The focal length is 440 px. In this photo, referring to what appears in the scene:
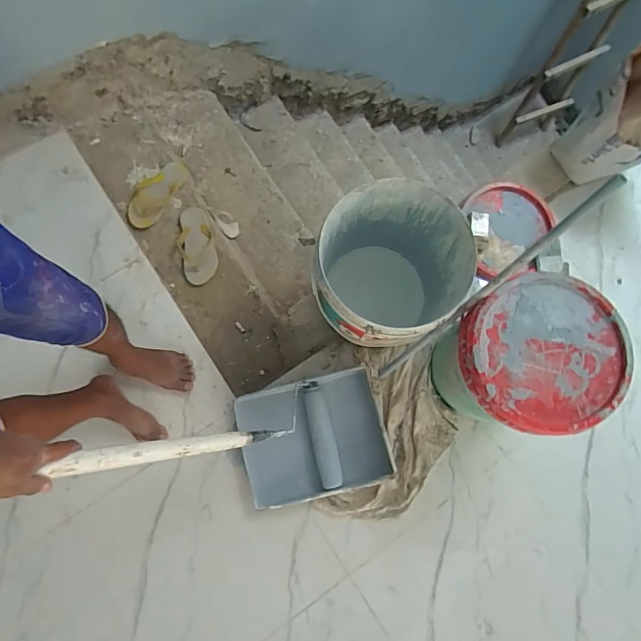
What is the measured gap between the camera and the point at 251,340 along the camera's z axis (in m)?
1.23

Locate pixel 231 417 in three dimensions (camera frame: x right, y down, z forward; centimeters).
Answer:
(-23.1, 25.3, 114.5)

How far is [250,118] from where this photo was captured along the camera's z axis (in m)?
1.78

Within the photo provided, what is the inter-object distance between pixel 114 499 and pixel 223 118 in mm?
1231

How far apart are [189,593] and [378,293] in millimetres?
874

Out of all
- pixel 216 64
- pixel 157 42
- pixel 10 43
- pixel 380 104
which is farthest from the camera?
pixel 380 104

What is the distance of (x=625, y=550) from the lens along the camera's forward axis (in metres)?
1.09

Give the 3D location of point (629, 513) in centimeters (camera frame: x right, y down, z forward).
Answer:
(77.5, 48.5, 110.8)

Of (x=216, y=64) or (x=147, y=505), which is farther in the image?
(x=216, y=64)

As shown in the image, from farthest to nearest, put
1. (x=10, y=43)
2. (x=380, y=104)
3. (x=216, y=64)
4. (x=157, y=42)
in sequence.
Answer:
1. (x=380, y=104)
2. (x=216, y=64)
3. (x=157, y=42)
4. (x=10, y=43)

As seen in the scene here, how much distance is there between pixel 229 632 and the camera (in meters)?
1.02

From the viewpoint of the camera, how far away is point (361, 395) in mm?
1090

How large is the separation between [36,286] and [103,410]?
0.51 m

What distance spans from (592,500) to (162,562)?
3.522 ft

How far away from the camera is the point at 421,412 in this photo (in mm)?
1131

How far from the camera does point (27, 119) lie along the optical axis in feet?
4.07

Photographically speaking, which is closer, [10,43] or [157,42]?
[10,43]

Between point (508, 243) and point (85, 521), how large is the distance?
1.33 meters

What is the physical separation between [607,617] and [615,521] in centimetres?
22.3

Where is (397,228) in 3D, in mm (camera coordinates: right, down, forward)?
(182, -218, 1047)

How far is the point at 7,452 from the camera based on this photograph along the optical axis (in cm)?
47.3

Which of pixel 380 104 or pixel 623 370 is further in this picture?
pixel 380 104

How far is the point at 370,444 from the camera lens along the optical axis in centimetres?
106.5
